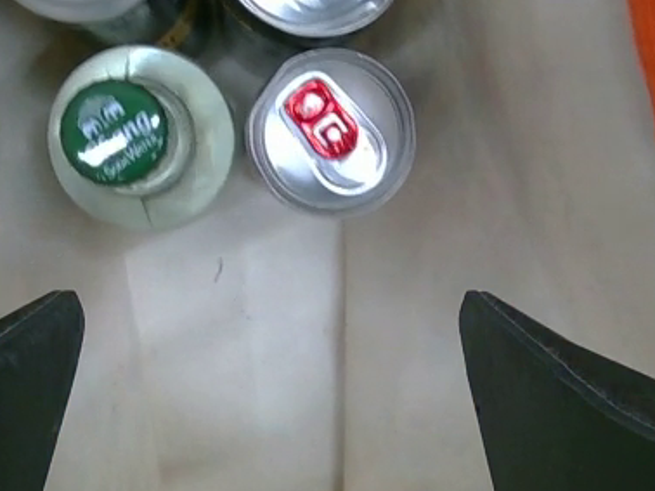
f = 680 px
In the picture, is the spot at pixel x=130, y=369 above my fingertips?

No

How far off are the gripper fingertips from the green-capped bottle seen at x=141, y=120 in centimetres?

About 5.8cm

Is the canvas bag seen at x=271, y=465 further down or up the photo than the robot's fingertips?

Down

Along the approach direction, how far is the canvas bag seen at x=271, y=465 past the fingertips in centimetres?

About 4.8cm

